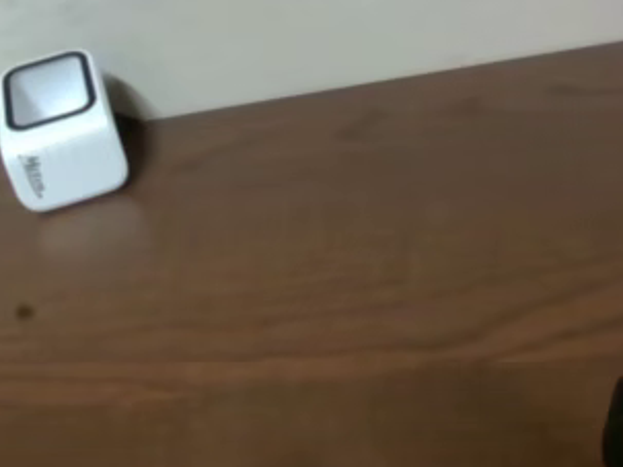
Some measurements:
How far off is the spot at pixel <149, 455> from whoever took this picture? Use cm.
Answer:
30.2 centimetres.
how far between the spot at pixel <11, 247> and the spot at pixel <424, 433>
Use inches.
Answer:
13.0 inches.
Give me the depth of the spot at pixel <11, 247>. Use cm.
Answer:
47.2 centimetres.
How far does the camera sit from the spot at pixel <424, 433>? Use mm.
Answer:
290 millimetres.
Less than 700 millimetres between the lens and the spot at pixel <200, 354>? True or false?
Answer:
True.
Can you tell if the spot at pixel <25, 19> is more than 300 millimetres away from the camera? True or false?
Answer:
True.
